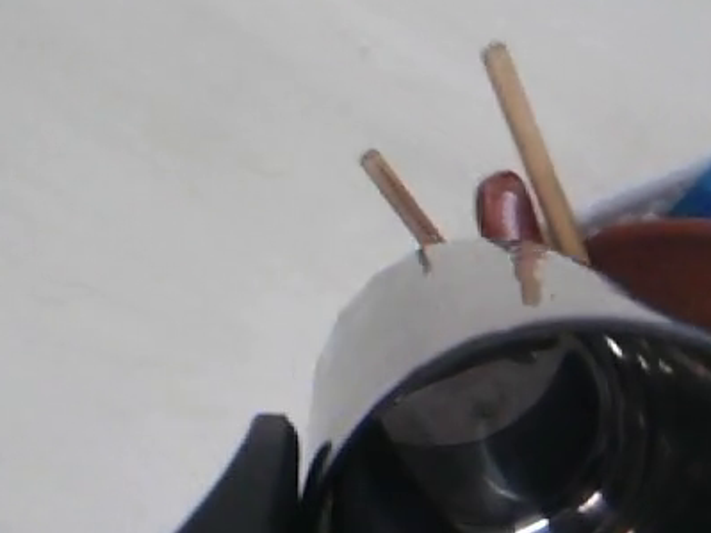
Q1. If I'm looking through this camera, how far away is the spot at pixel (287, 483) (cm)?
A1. It's 9.5 cm away.

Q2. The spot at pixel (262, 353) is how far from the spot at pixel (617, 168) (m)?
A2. It's about 0.148 m.

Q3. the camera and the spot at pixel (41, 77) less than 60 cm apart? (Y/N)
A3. Y

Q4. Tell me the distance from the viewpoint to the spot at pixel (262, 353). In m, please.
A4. 0.321 m or so.

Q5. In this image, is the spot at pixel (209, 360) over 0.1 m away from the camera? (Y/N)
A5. Y

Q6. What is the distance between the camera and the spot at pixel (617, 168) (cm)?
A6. Roughly 33.5 cm from the viewpoint.

